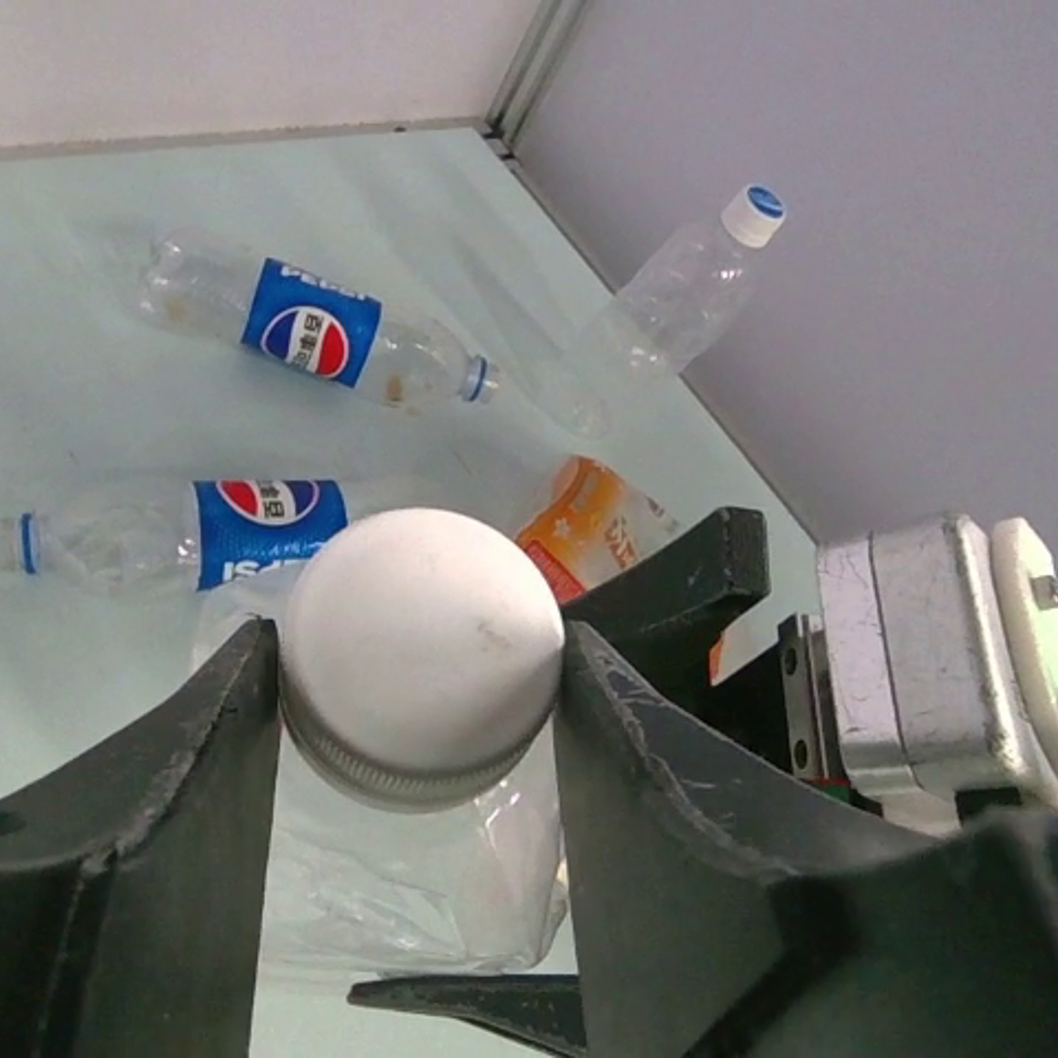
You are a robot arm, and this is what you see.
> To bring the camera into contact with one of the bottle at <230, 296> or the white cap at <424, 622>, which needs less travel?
the white cap
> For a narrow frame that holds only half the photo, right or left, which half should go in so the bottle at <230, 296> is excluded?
right
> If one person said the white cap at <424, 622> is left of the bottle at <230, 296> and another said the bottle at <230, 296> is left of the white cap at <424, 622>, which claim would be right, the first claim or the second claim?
the second claim
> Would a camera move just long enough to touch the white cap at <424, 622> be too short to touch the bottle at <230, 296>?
yes
